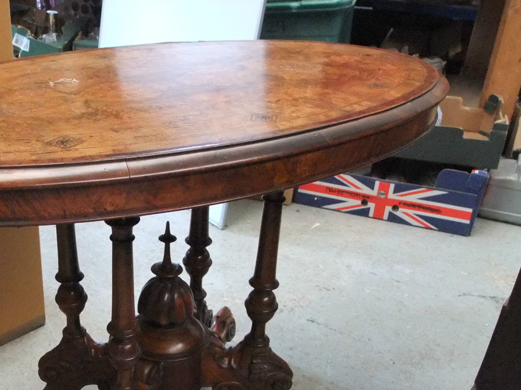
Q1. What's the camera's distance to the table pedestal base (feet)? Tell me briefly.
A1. The table pedestal base sits about 5.6 feet away.

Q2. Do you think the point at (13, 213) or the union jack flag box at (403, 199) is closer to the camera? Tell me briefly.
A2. The point at (13, 213) is the nearer one.

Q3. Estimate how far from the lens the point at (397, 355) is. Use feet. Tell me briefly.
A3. Maybe 6.9 feet.

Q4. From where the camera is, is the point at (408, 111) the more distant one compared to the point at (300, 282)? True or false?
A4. false

